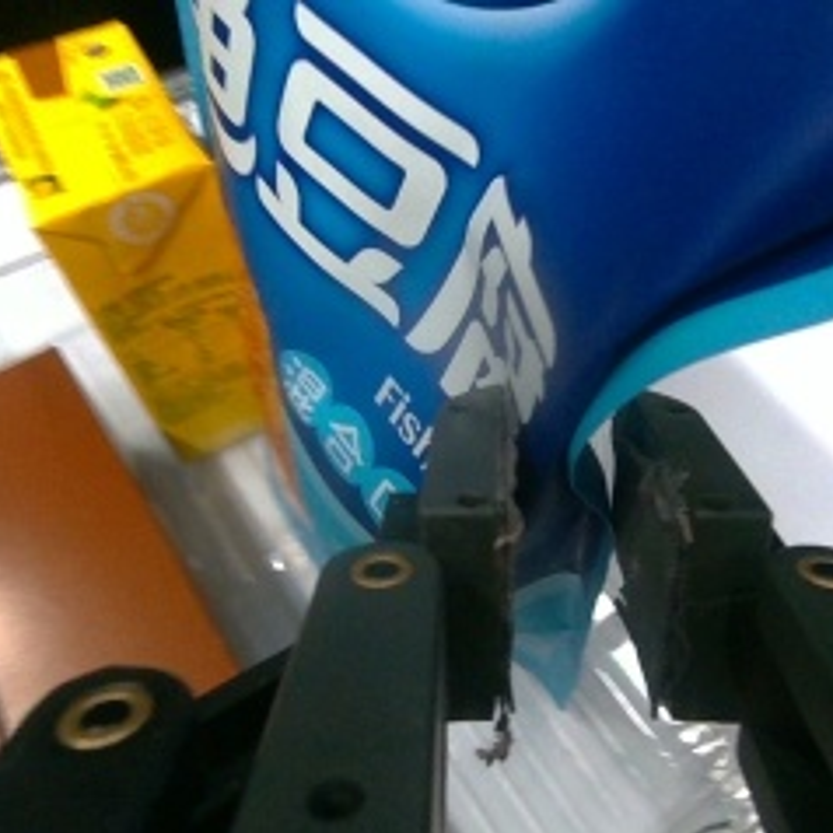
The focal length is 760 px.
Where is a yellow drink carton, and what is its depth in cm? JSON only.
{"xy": [103, 155], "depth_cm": 17.5}
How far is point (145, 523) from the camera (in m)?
0.179
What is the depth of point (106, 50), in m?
0.197
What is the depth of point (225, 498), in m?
0.248
